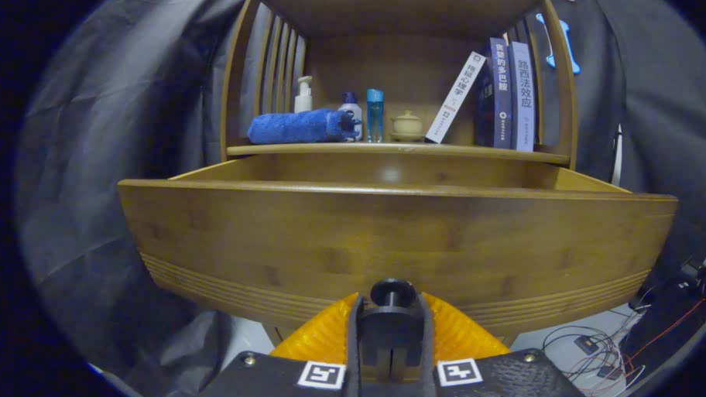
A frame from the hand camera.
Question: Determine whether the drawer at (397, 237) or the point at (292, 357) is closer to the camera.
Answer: The point at (292, 357)

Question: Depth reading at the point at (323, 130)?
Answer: ~383 mm

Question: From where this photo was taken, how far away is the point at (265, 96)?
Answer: ~454 mm

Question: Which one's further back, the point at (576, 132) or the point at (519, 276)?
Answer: The point at (576, 132)

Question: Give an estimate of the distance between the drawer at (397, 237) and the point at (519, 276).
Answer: ~95 mm

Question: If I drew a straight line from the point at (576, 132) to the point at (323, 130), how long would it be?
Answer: ~398 mm

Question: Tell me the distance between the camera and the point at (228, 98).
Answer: ~337 mm

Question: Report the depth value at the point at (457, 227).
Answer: ~141 mm

